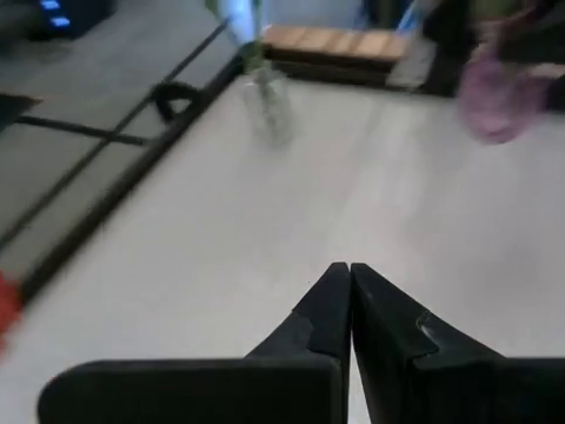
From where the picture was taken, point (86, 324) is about 417 mm away.
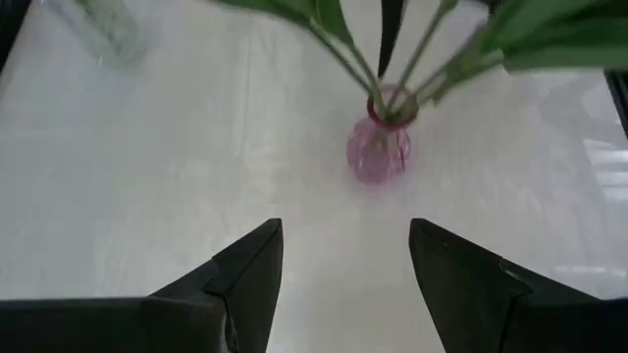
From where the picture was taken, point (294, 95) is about 362 mm away.
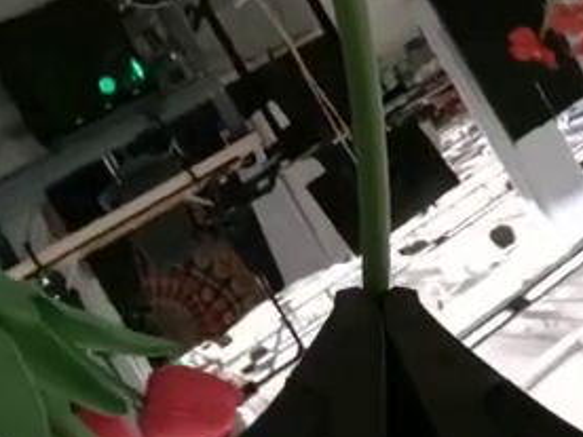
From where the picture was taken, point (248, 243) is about 3405 mm away.
